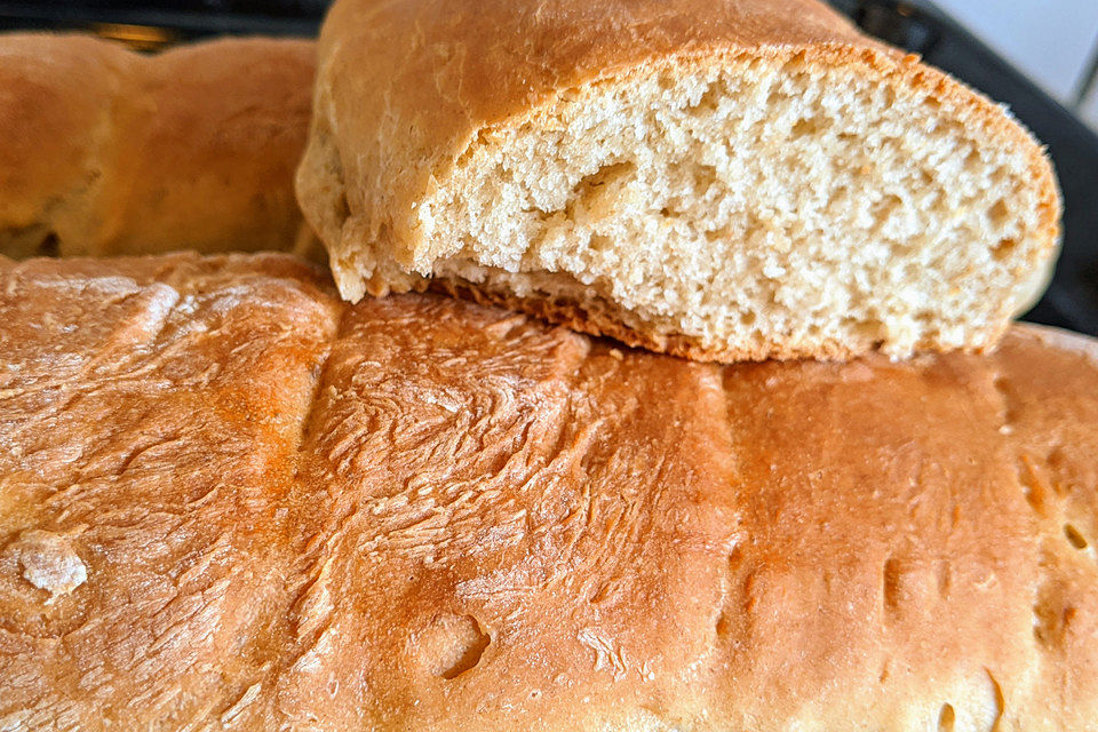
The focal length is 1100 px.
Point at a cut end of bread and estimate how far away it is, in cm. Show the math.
Pixel: (745, 209)
Edges: (344, 227), (1053, 204)
Size in pixels = √((1053 - 344)² + (227 - 204)²) = 709 px
Actual size ≈ 9.3 cm
Distance from the camera = focal length × actual size / size in pixels = 1100 × 9.3 / 709 = 14.4 cm
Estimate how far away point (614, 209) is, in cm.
14.1
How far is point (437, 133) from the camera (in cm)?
13.4
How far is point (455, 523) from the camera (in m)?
0.13
